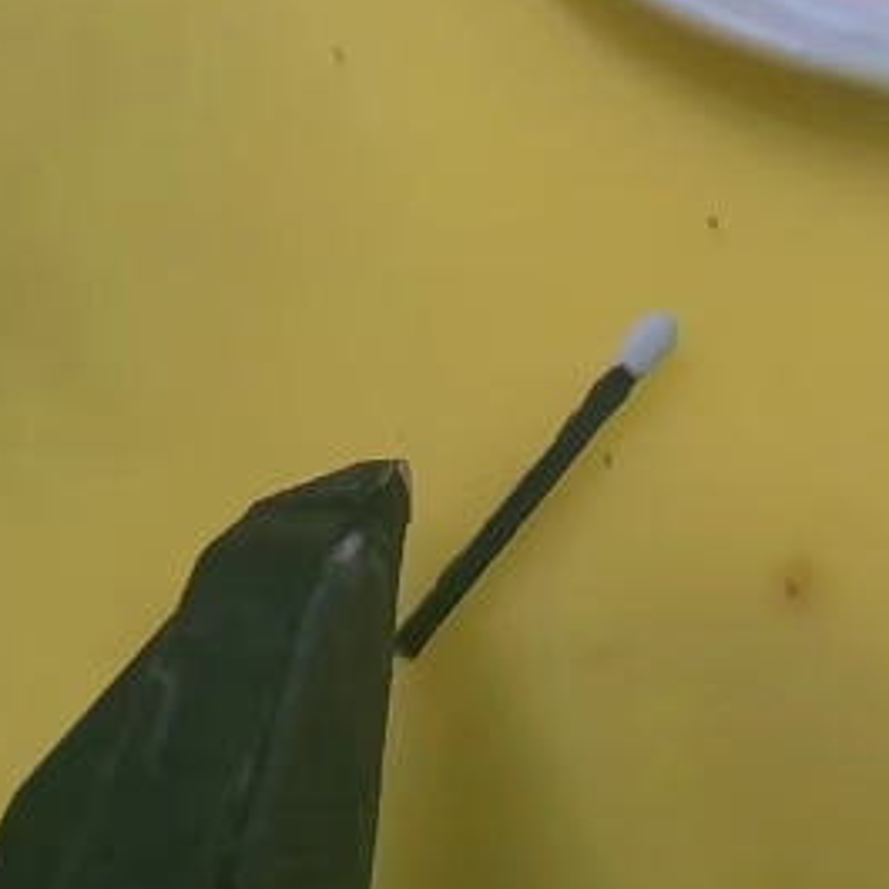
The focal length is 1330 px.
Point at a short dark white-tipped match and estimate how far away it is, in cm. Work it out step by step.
Position in the image: (525, 488)
Opposite edges: (406, 655), (669, 316)
Span in the image = √((669 - 406)² + (655 - 316)²) = 429 px
Actual span ≈ 3.9 cm
Depth = focal length × actual span / span in the image = 1330 × 3.9 / 429 = 12.1 cm
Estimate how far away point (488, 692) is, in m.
0.112
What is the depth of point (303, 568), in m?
0.076
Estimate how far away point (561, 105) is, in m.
0.145
